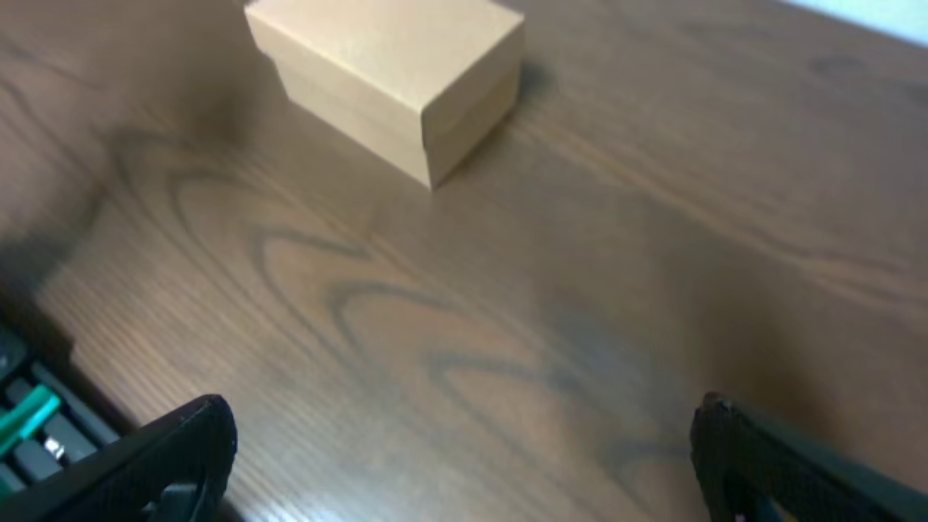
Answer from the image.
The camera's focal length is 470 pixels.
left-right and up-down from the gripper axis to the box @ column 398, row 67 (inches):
left 1.9, then up 2.2
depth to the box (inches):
13.8
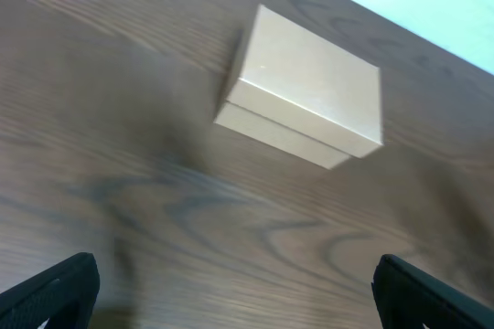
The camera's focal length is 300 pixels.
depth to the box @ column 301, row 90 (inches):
13.6
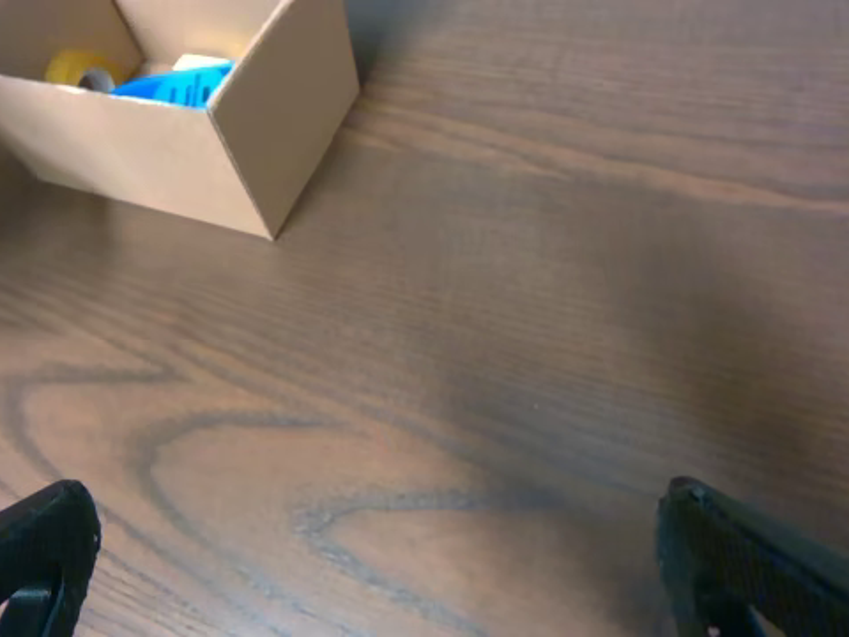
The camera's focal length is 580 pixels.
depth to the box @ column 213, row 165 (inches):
11.5
